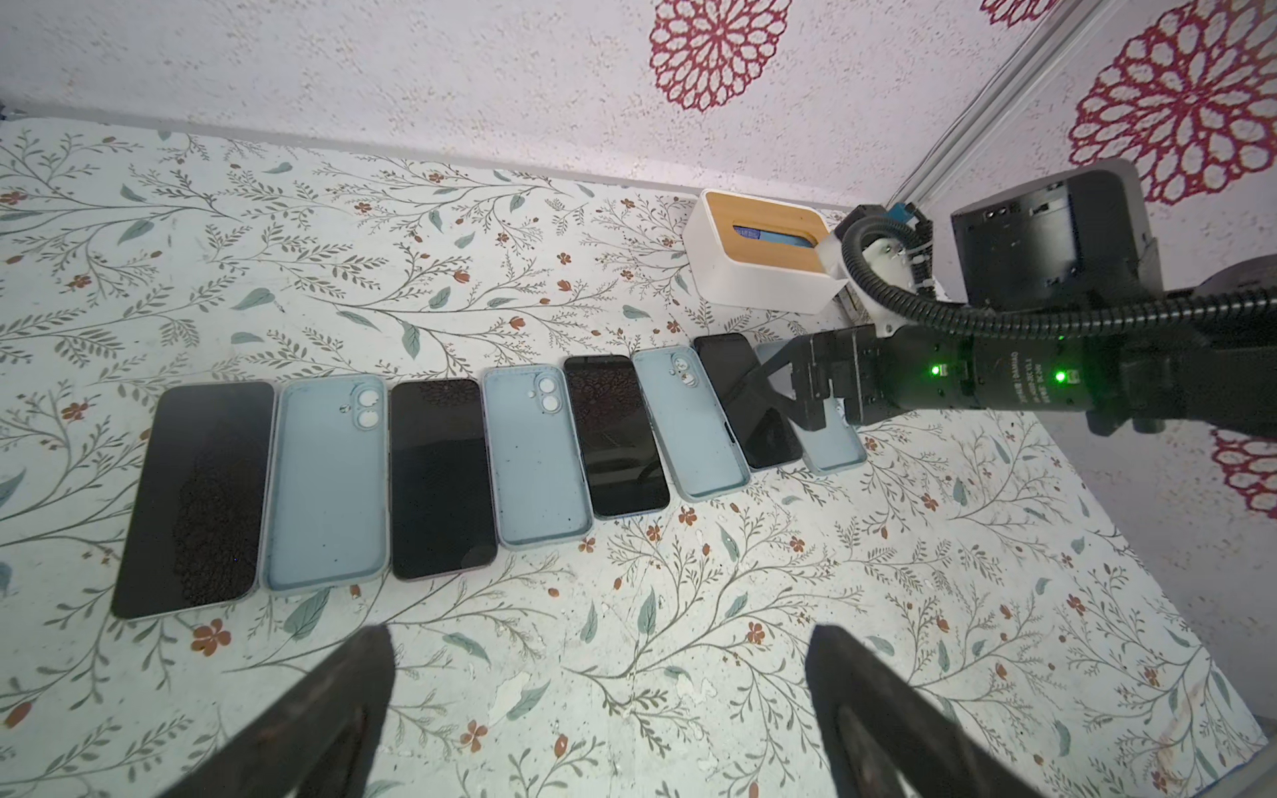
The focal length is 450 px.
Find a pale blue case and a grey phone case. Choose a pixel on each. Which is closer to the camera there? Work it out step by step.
Pale blue case: pixel (707, 463), depth ≈ 41.1 cm
Grey phone case: pixel (325, 517), depth ≈ 30.9 cm
Depths: 30.9 < 41.1
Answer: grey phone case
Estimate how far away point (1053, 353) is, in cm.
23.8
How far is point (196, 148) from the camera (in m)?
0.444
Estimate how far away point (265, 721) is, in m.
0.066
